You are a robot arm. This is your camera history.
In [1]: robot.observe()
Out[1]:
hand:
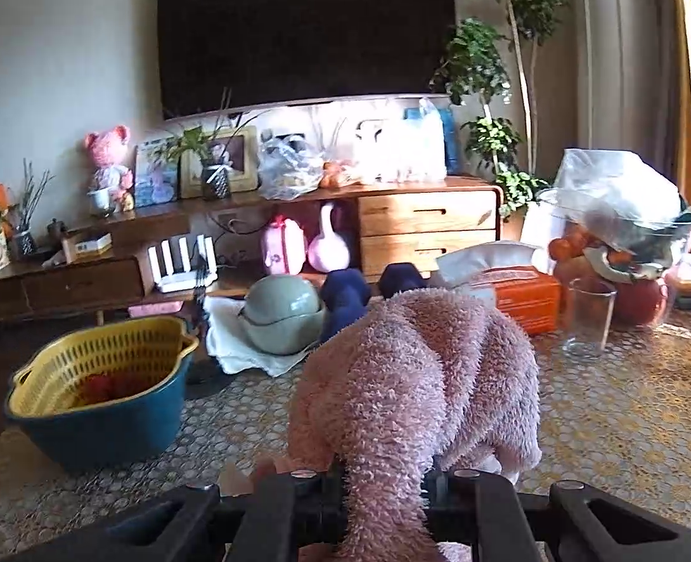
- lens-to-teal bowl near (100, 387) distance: 446 mm
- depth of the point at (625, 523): 67 mm
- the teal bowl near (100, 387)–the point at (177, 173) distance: 1632 mm
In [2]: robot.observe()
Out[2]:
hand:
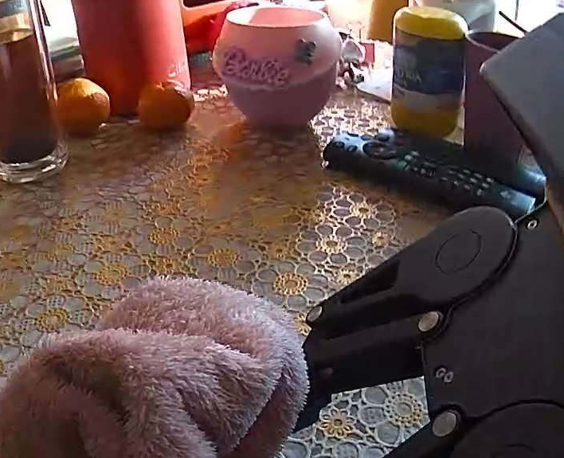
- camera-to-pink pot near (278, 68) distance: 459 mm
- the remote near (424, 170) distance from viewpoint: 434 mm
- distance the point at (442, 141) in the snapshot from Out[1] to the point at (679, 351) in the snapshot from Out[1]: 1437 mm
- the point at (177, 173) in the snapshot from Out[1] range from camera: 1905 mm
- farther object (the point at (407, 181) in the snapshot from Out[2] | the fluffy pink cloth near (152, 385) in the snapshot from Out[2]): The point at (407, 181) in the snapshot from Out[2]
